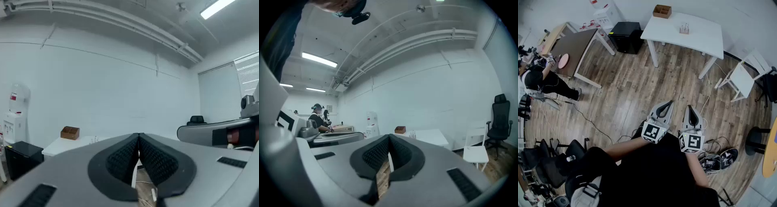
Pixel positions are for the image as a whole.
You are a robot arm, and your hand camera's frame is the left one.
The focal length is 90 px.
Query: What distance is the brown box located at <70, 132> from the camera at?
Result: 3.3 feet
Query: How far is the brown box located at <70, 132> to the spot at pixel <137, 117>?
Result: 3.6 feet
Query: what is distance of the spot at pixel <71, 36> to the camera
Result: 4.2 feet
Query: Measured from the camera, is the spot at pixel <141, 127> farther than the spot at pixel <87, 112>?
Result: yes
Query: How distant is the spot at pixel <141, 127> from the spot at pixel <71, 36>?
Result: 7.4 feet
